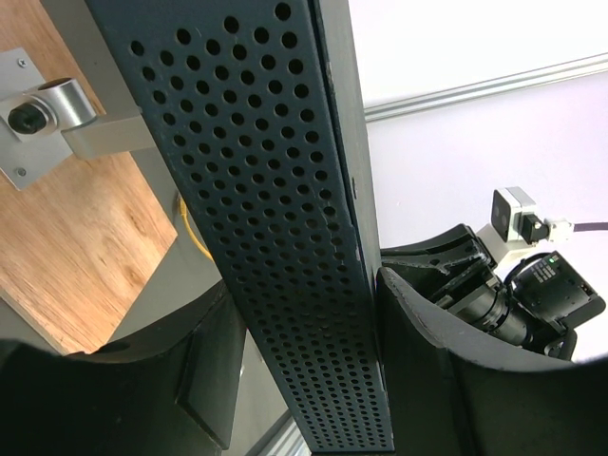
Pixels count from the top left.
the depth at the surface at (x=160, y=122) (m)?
Approximately 0.083 m.

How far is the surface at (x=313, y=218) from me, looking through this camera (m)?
Approximately 0.096 m.

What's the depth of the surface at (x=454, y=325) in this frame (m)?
Around 0.088 m.

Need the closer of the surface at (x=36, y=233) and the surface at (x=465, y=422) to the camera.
The closer one is the surface at (x=465, y=422).

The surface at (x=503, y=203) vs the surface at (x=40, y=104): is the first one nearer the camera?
no

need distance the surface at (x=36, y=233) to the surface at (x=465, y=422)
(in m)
Approximately 0.383 m.

